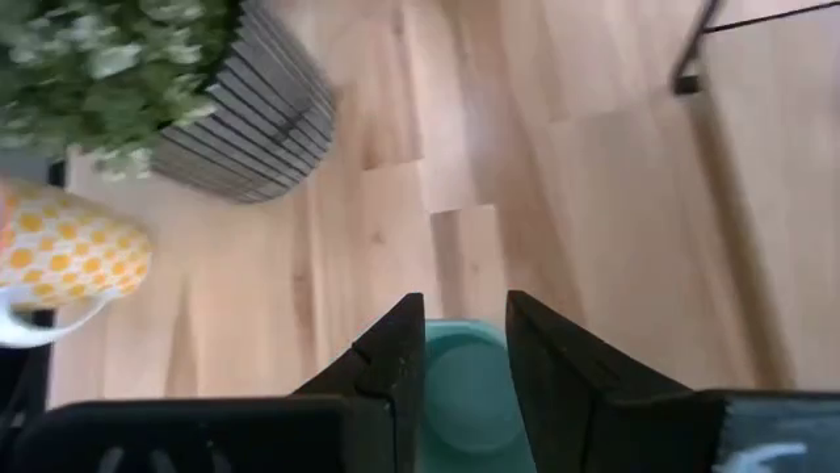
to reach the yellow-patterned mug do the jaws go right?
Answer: No
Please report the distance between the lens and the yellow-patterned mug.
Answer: 10.4 in
